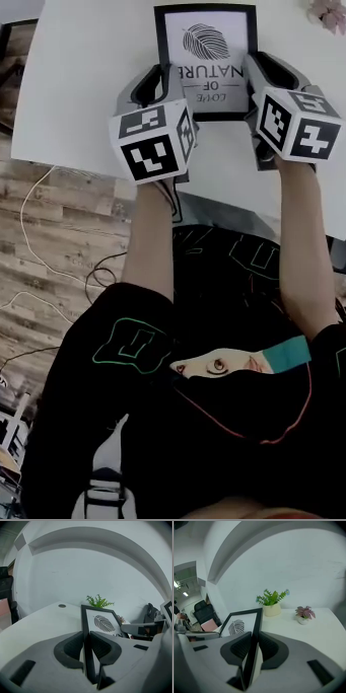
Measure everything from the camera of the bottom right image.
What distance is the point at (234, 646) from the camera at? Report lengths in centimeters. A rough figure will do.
About 5 centimeters.

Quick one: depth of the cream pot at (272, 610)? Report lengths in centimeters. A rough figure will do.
About 32 centimeters.

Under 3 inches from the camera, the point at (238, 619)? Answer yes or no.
No.

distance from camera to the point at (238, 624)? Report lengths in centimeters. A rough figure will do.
About 14 centimeters.

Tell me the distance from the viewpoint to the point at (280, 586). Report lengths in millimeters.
About 340 millimeters.

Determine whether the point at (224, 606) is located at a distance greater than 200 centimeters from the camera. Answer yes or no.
No.

